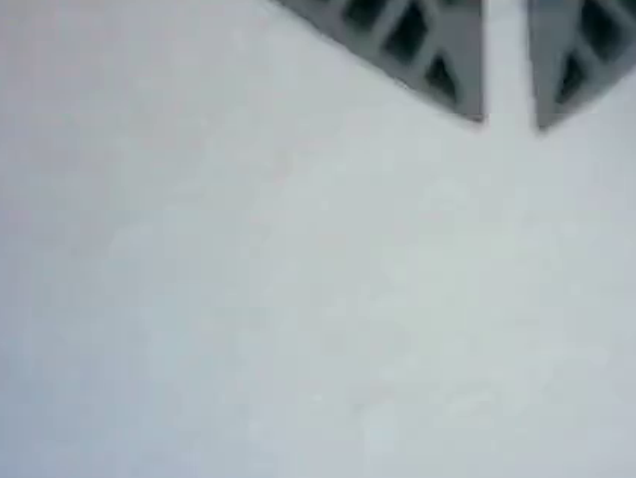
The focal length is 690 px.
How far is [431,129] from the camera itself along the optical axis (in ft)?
0.678

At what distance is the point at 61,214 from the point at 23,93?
0.123ft

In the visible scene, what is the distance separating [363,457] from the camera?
0.166 meters

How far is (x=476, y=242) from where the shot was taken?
19.5 cm

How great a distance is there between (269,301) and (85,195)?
0.055m

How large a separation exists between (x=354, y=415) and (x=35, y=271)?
8.6 cm

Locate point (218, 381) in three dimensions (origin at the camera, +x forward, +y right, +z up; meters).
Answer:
(0.165, -0.024, -0.035)

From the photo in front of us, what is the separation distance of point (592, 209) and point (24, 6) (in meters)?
0.175

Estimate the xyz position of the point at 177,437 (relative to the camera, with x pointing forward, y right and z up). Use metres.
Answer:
(0.158, -0.033, -0.046)

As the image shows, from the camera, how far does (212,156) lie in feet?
0.618

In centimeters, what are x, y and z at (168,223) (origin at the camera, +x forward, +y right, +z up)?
(17.8, -3.9, 0.4)

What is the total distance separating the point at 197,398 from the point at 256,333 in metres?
0.022

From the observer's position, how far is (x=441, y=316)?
0.184m

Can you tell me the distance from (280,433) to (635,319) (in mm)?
104

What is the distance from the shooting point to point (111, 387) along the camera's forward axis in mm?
159

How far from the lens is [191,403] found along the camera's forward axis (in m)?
0.162

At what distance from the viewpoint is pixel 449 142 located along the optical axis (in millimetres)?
206

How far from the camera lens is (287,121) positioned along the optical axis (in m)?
0.198
